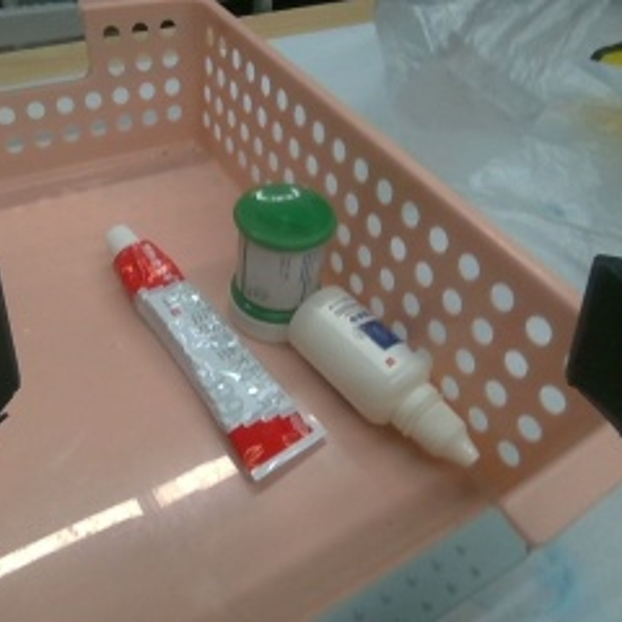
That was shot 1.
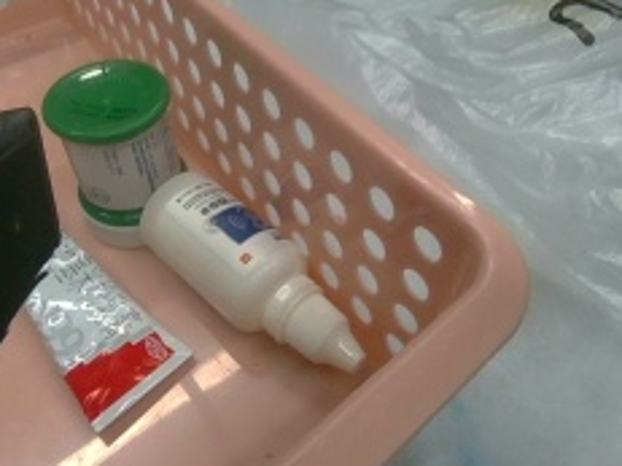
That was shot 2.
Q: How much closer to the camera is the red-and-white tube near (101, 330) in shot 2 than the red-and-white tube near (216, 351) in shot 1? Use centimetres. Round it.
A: 4 cm
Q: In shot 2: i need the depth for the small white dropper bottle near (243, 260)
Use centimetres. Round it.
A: ~17 cm
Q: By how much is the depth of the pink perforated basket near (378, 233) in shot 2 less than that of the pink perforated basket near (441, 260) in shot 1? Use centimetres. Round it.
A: 5 cm
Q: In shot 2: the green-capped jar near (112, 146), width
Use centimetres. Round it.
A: ~3 cm
